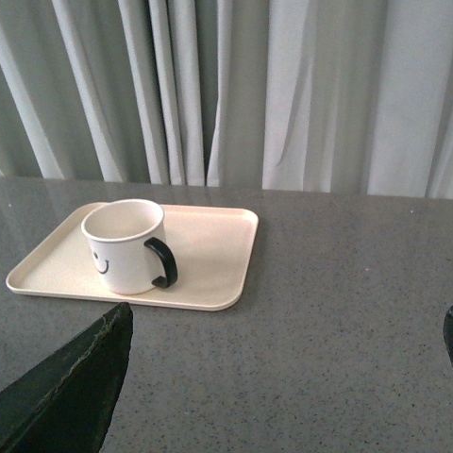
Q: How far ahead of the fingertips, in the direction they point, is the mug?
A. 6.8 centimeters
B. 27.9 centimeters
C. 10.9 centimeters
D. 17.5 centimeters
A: B. 27.9 centimeters
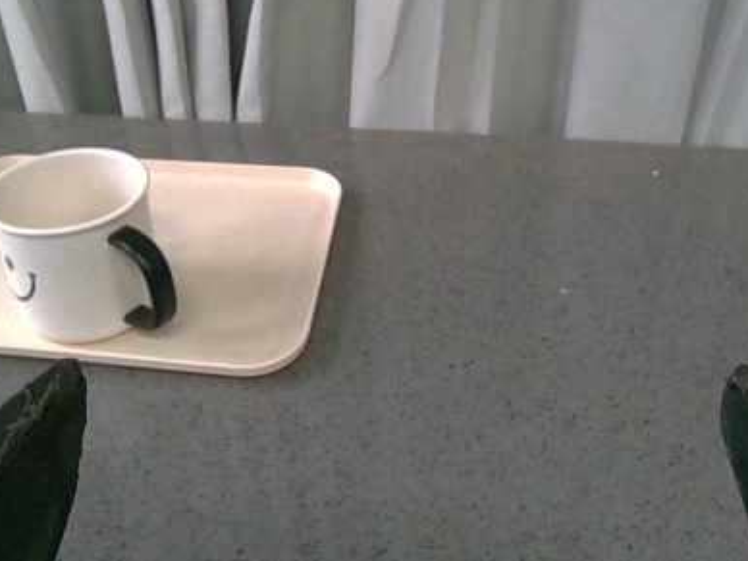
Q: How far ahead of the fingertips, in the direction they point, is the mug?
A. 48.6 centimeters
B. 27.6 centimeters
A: B. 27.6 centimeters
